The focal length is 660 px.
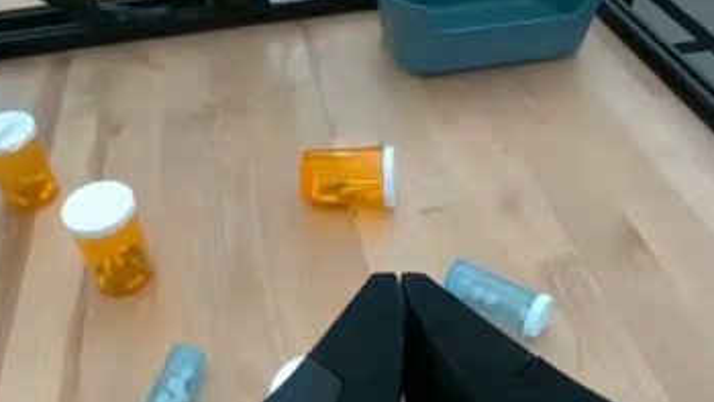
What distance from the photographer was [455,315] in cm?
8.9

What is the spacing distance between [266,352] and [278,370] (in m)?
0.015

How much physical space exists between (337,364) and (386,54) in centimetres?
58.7

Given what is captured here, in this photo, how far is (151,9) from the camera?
667mm

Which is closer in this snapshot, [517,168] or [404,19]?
[517,168]

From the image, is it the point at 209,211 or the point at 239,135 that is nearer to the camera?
the point at 209,211

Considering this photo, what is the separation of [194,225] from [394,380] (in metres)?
0.423

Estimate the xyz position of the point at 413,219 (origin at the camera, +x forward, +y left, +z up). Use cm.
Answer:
(47.5, -4.0, -1.3)

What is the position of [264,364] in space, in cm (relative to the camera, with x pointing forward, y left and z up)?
(39.1, 5.5, -9.6)

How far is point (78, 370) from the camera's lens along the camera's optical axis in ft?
1.279

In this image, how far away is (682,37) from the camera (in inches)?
87.51

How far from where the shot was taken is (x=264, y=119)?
565 millimetres

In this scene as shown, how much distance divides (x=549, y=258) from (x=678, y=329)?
8.6 cm

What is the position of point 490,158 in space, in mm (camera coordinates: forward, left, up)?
(521, -104, 34)

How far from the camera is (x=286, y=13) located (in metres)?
0.685

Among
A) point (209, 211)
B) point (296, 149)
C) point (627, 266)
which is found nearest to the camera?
point (627, 266)

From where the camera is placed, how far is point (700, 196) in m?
0.482

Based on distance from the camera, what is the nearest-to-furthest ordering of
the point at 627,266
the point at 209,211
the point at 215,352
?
the point at 215,352 < the point at 627,266 < the point at 209,211

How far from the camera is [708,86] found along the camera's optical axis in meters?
0.548

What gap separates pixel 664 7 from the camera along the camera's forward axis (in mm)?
2376

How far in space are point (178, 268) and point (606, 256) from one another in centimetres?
28.7

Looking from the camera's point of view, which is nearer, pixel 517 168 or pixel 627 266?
pixel 627 266

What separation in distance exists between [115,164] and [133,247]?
139 millimetres
